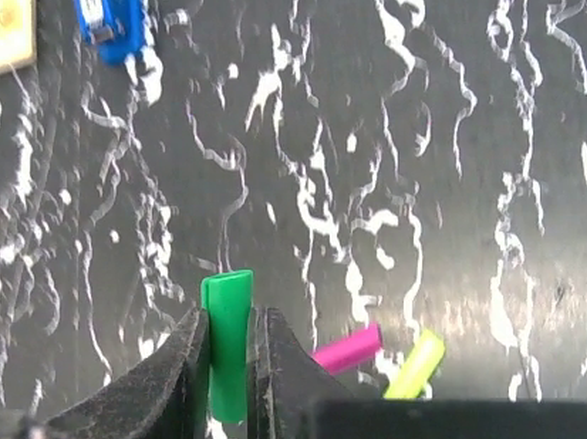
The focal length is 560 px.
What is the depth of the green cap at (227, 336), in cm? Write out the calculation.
Actual size ≈ 4.1 cm
Endpoints: (227, 273), (227, 422)
Size in the image = 422 - 273 = 149 px
Depth = focal length × actual size / size in the image = 560 × 4.1 / 149 = 15.4 cm
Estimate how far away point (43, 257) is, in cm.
36.3
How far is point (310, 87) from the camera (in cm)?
32.6
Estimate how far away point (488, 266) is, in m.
0.278
